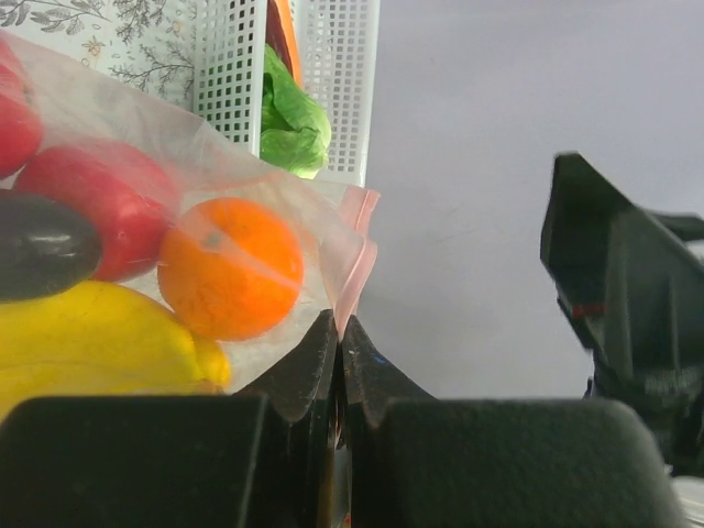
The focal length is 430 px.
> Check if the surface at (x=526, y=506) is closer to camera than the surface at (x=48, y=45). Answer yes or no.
Yes.
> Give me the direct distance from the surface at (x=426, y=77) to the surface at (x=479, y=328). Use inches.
17.7 inches.
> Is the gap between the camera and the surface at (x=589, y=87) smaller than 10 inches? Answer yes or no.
No.
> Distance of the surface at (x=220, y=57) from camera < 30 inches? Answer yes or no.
Yes.
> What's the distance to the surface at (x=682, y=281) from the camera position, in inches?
7.3 inches.
